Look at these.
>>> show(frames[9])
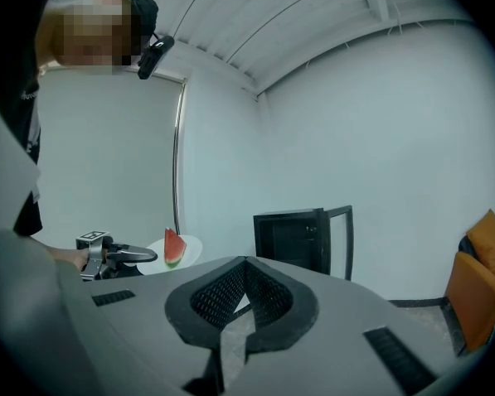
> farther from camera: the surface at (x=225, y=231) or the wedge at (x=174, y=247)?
The surface at (x=225, y=231)
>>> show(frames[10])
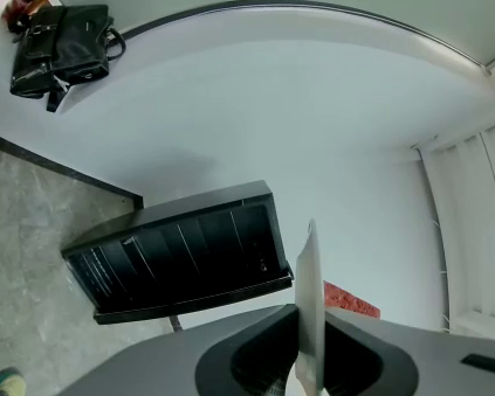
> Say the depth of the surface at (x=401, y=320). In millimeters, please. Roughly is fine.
About 1050 mm
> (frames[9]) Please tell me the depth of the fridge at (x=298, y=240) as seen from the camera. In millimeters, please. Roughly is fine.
About 768 mm
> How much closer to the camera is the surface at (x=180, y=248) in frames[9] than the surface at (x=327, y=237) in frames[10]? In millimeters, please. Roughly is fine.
1038 mm
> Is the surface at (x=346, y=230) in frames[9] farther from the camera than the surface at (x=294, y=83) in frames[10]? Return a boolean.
True
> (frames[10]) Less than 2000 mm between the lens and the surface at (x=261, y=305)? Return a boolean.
True
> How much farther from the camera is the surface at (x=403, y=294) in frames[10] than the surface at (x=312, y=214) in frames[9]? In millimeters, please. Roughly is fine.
489 mm
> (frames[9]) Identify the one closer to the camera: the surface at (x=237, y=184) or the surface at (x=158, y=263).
The surface at (x=158, y=263)
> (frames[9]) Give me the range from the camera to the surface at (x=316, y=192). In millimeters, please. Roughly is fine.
About 1161 mm
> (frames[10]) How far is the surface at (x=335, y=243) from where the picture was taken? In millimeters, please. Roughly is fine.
About 1269 mm
